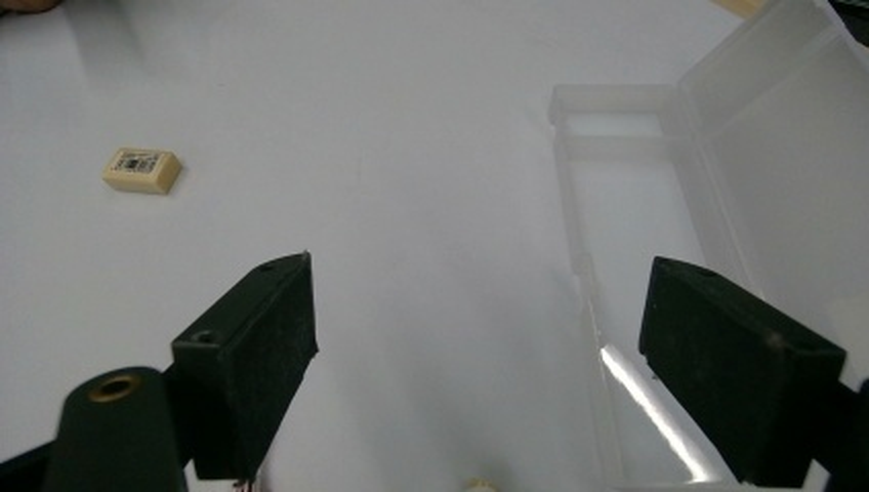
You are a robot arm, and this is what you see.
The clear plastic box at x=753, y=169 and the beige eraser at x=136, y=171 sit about thirty-three centimetres from each other.
